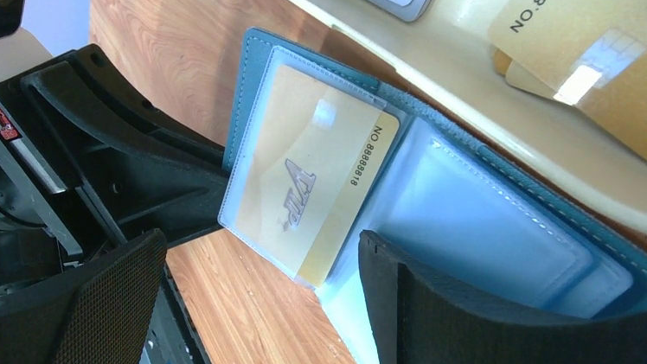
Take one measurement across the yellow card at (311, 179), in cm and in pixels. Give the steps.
True size ≈ 5.3 cm
Endpoints: (253, 152), (362, 203)
Apparent size = √((362 - 253)² + (203 - 152)²) = 120 px
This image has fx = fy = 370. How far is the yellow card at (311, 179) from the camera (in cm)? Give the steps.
Depth = focal length × true size / apparent size = 370 × 5.3 / 120 = 16.3 cm
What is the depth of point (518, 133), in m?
0.074
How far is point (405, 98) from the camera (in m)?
0.126
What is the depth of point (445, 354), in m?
0.074
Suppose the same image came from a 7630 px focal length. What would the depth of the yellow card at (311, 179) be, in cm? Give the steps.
Depth = focal length × true size / apparent size = 7630 × 5.3 / 120 = 337.0 cm
